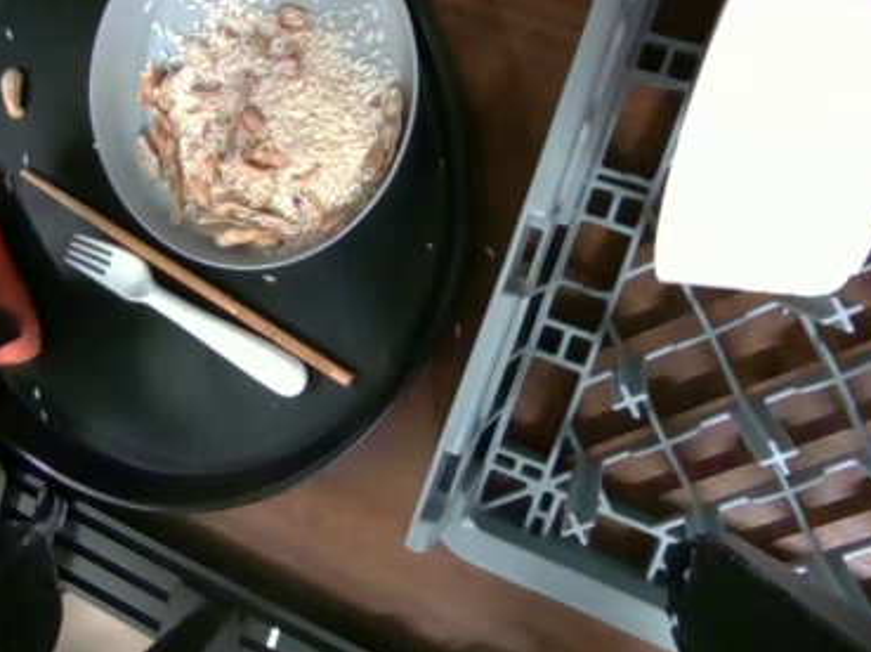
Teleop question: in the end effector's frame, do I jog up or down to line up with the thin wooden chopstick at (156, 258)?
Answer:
down
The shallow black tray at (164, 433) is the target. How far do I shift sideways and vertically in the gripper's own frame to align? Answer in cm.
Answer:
left 12 cm, then down 19 cm
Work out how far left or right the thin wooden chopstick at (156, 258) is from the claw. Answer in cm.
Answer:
left 12 cm
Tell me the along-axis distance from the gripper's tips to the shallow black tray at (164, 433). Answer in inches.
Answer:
approximately 12 in
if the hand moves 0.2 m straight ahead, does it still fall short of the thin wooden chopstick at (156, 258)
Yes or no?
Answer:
yes
